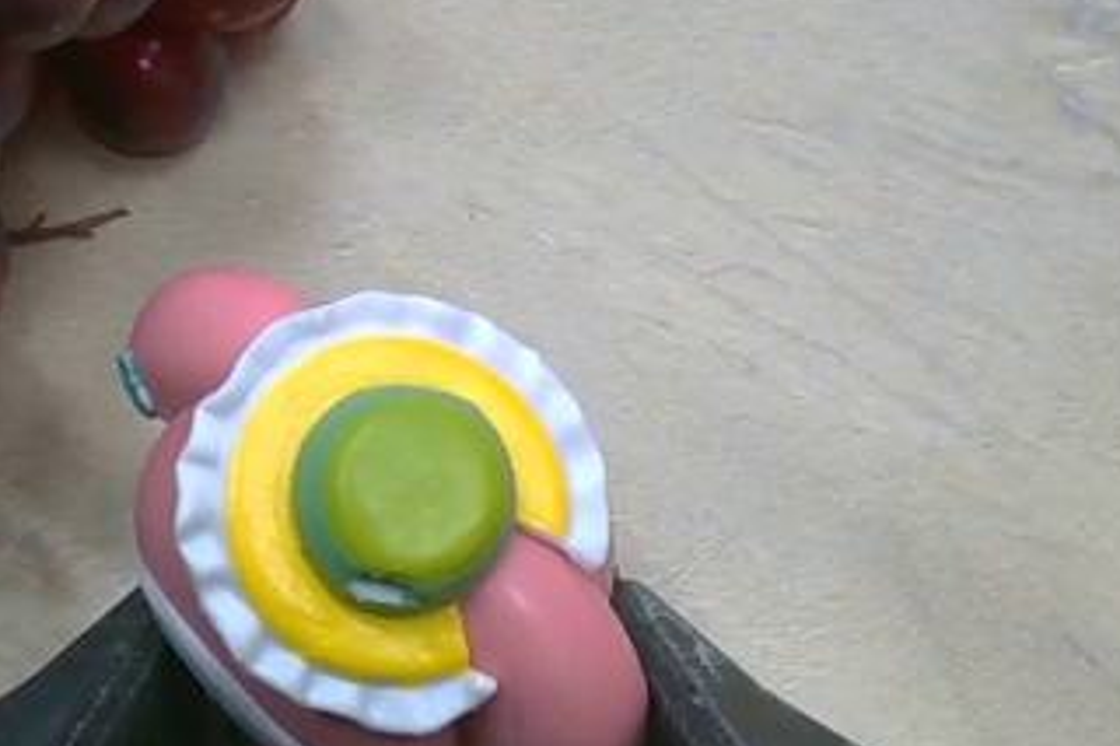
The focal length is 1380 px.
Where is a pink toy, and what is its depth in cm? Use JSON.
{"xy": [372, 502], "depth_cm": 10.0}
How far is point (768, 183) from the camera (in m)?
0.19
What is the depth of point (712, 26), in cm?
20.0
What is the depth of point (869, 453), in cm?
16.8
